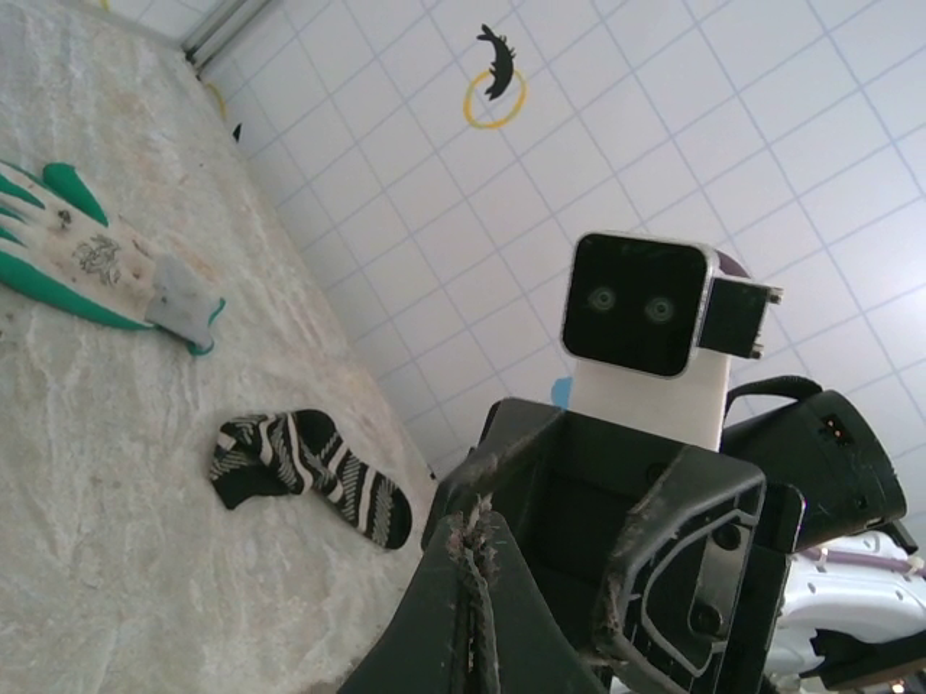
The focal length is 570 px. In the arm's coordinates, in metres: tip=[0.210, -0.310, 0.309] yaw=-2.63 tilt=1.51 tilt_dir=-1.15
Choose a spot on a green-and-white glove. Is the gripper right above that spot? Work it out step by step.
Green-and-white glove: at (86, 260)
Going straight down, the gripper lands: left of the picture
Offset right in the picture ≈ -0.089 m, after correcting for the viewing angle (in raw pixels, the point is right of the landing spot)
Offset up in the picture ≈ 0.313 m
Picture right, in the arm's axes = (cos(yaw), sin(yaw)) = (cos(-2.63), sin(-2.63)) = (-0.872, -0.490)
Picture up, in the arm's axes = (-sin(yaw), cos(yaw)) = (0.490, -0.872)
Move = offset right * picture right + offset up * picture up = -0.089 * (-0.872, -0.490) + 0.313 * (0.490, -0.872) = (0.231, -0.229) m
New position = tip + move = (0.210, -0.310) + (0.231, -0.229) = (0.441, -0.539) m
Length of the move = sqrt(0.231^2 + (-0.229)^2) = 0.325 m
Lined up (within 0.02 m)? 0.325 >= 0.02, so no
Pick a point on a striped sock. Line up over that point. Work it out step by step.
Striped sock: at (311, 472)
Going straight down, the gripper lands: left of the picture
Offset right in the picture ≈ 0.153 m
Offset up in the picture ≈ 0.299 m
Picture right, in the arm's axes = (cos(yaw), sin(yaw)) = (cos(-2.63), sin(-2.63)) = (-0.872, -0.490)
Picture up, in the arm's axes = (-sin(yaw), cos(yaw)) = (0.490, -0.872)
Move = offset right * picture right + offset up * picture up = 0.153 * (-0.872, -0.490) + 0.299 * (0.490, -0.872) = (0.013, -0.336) m
New position = tip + move = (0.210, -0.310) + (0.013, -0.336) = (0.223, -0.646) m
Length of the move = sqrt(0.013^2 + (-0.336)^2) = 0.336 m
Already lined up (within 0.02 m)? 0.336 >= 0.02, so no
